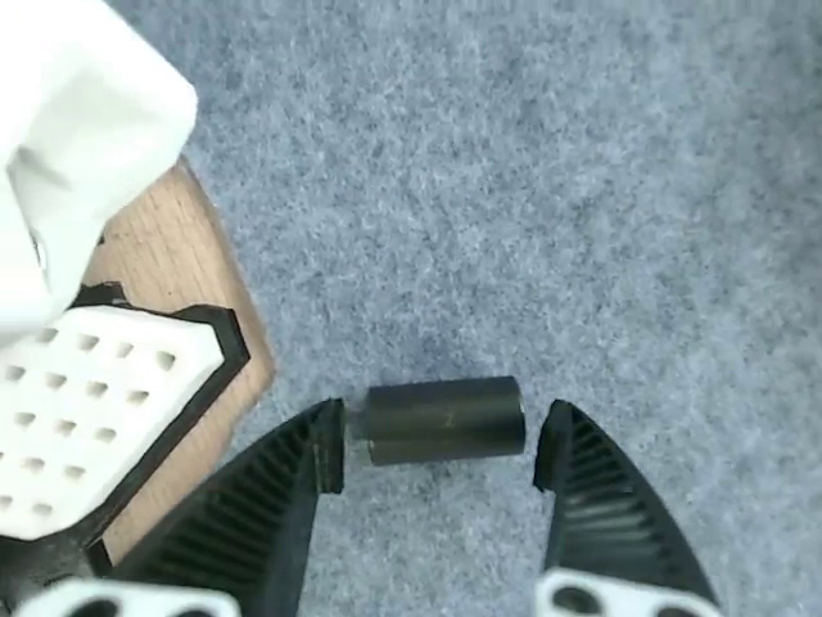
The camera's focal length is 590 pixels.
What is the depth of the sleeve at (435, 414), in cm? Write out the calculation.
Real size ≈ 1.7 cm
Endpoints: (433, 382), (440, 461)
Size in pixels = √((440 - 433)² + (461 - 382)²) = 79 px
Distance from the camera = focal length × real size / size in pixels = 590 × 1.7 / 79 = 12.7 cm
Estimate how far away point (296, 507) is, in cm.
9.5
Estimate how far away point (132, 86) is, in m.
0.09
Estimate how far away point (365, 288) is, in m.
0.14
